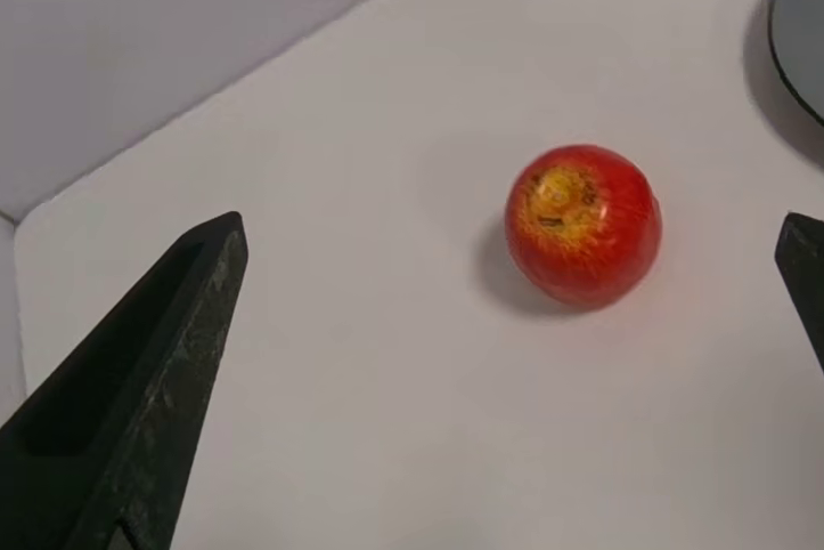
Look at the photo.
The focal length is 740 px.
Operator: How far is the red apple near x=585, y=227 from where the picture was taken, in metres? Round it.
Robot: 0.34 metres
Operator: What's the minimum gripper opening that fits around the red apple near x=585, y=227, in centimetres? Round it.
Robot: 8 centimetres
